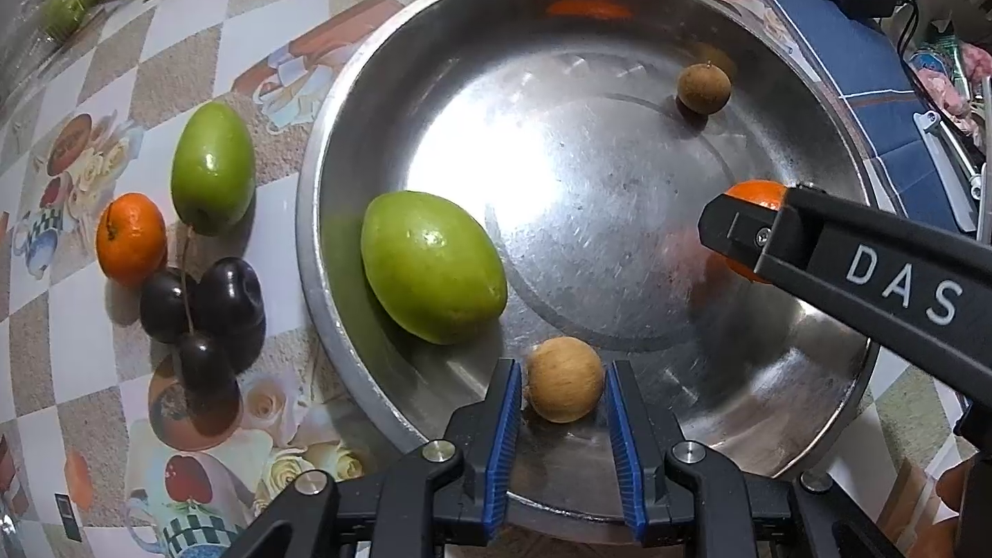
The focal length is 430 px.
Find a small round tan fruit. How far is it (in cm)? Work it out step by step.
Position in the image: (565, 379)
Edges: (565, 336), (565, 424)
Span in the image = 424 - 336 = 88 px
True span: about 2.7 cm
Depth = focal length * true span / span in the image = 430 * 2.7 / 88 = 13.2 cm
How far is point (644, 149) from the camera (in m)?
0.179
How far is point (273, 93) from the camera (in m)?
0.152
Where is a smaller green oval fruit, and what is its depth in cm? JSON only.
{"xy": [212, 167], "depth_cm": 10.8}
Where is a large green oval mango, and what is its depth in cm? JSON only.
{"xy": [434, 267], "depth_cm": 11.2}
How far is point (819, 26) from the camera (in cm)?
25.9
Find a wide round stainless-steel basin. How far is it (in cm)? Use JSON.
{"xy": [316, 215], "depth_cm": 11.1}
